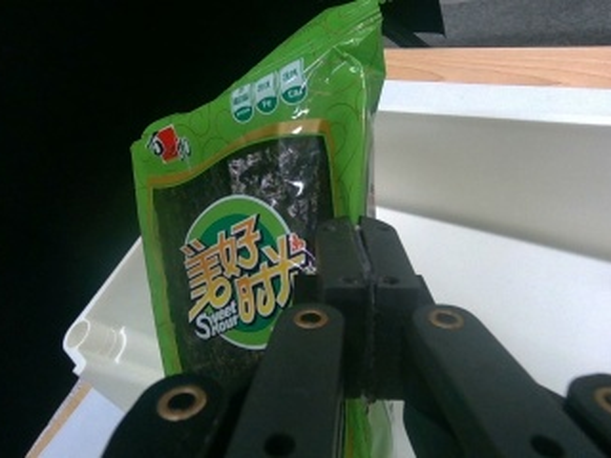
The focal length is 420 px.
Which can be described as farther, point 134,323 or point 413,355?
point 134,323

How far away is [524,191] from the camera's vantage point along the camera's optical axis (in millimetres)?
196

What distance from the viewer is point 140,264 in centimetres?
25.4

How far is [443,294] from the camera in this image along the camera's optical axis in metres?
0.222

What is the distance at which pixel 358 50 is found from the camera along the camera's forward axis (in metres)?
0.112

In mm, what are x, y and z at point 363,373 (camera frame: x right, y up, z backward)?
(12, -28, -81)

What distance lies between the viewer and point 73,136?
88.6 centimetres

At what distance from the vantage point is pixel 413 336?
0.226ft

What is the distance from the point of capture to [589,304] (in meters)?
0.188

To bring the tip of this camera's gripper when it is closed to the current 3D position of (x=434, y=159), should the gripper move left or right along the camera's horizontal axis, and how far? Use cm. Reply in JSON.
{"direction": "right", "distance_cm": 5.6}

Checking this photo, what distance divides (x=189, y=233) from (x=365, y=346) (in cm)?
8.6

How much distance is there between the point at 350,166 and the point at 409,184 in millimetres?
144

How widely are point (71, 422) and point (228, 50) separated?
38.40 inches

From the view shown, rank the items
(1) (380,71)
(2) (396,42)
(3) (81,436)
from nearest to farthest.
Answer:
(1) (380,71)
(3) (81,436)
(2) (396,42)

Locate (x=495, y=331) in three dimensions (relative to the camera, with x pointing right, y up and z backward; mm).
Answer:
(94, -50, -201)

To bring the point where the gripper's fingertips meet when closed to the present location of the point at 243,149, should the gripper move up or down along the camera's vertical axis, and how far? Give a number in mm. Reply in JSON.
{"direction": "up", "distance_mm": 33}

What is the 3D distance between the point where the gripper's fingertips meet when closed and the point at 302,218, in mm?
18

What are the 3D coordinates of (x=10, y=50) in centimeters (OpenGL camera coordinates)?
(-54.7, 33.2, -78.0)

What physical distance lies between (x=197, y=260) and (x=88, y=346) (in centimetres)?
12.9

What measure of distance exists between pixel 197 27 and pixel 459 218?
965 millimetres

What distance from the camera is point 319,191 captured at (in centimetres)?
11.6

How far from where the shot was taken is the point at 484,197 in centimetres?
21.6

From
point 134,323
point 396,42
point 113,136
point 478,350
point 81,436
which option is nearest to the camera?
point 478,350

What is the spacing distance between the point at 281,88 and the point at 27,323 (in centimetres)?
102.9

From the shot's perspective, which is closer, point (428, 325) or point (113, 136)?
point (428, 325)

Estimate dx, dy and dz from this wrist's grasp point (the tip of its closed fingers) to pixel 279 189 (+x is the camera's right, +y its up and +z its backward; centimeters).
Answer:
(-2.0, 2.0, -1.0)

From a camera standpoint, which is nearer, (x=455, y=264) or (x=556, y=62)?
(x=455, y=264)
